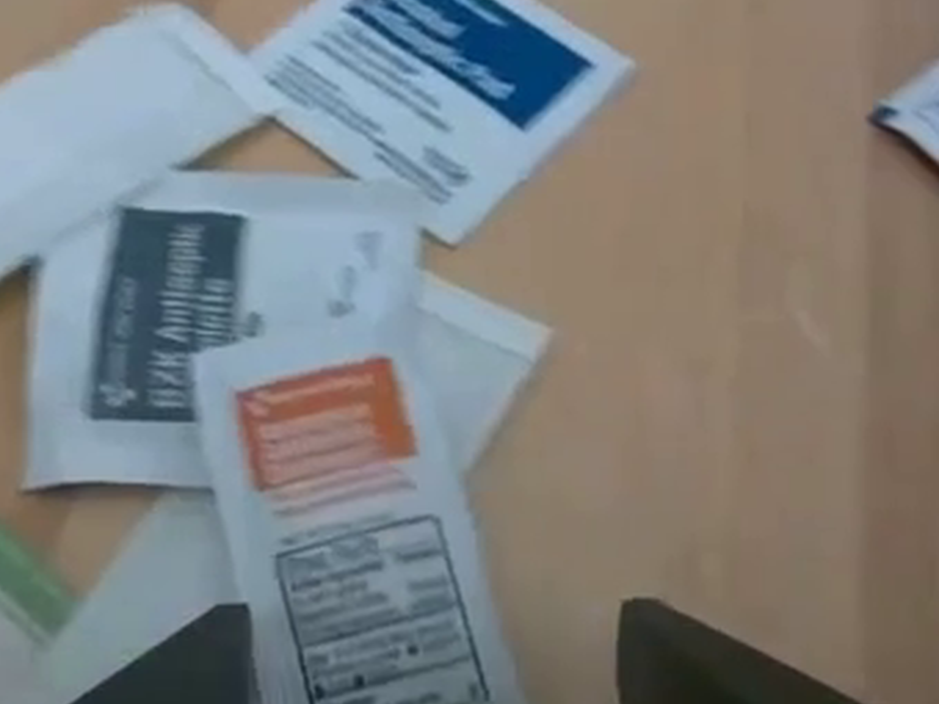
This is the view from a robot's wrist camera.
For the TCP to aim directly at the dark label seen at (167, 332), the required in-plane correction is 3.8 cm to the left and 3.1 cm up.
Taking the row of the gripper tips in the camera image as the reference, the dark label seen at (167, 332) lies above it.
